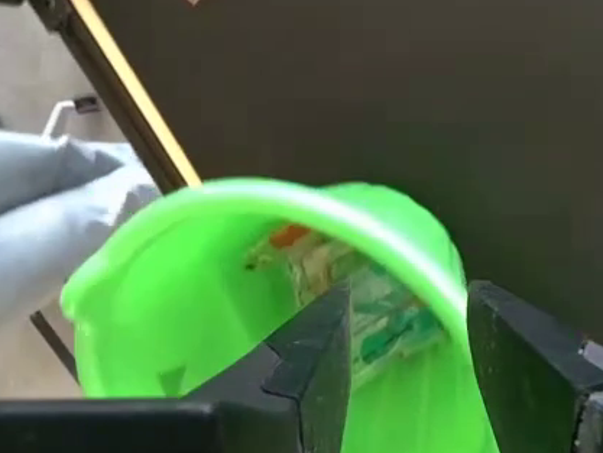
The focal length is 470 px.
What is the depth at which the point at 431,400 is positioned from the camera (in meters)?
0.231

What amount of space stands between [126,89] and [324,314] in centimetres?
27.3

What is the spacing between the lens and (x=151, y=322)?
217mm

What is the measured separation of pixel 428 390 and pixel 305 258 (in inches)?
3.86

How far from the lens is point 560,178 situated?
22.0cm

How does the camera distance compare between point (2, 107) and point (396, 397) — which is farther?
point (2, 107)

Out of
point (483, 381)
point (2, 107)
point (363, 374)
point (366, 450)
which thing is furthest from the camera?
point (2, 107)

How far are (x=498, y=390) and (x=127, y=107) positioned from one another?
29.4 centimetres

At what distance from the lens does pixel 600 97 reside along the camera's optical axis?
20.2 centimetres

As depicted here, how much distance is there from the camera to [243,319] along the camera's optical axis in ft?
0.884

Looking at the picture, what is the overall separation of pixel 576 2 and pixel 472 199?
4.12 inches

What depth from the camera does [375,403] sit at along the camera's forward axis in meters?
0.255

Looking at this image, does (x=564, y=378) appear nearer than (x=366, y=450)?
Yes

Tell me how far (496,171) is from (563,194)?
35 millimetres

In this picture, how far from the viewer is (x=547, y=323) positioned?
75mm

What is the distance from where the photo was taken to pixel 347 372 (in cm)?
9.2

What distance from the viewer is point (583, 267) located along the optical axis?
0.227m

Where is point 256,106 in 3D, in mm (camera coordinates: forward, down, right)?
(277, -70, -25)

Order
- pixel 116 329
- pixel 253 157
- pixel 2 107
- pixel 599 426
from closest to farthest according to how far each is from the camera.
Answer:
pixel 599 426, pixel 116 329, pixel 253 157, pixel 2 107

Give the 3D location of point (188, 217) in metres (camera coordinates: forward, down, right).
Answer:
(0.159, -0.003, -0.036)

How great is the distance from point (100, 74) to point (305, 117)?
141 mm

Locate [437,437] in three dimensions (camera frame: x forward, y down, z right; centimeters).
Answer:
(20.9, 9.7, 6.3)

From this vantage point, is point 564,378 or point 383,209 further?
point 383,209
